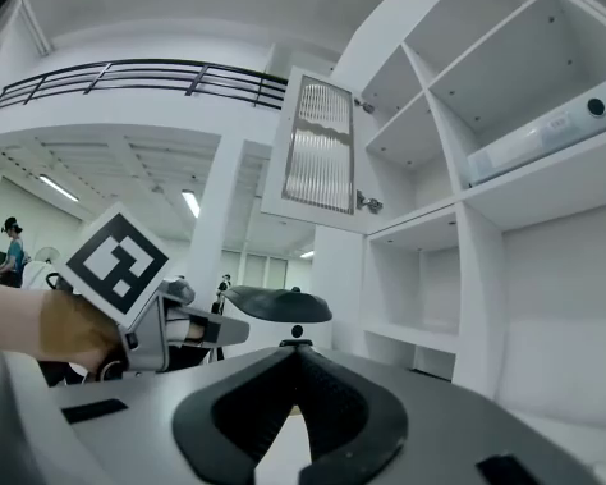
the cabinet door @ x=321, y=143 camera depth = 55.7 cm
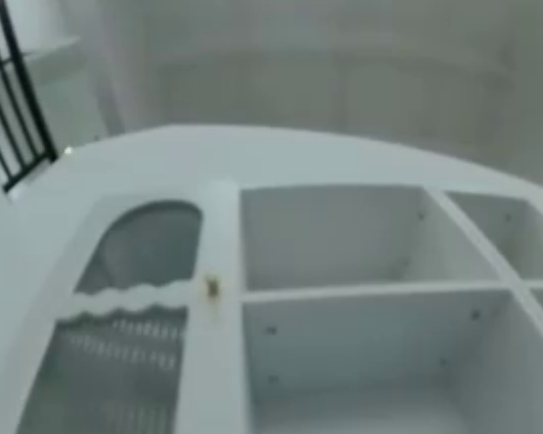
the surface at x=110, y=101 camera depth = 322.1 cm
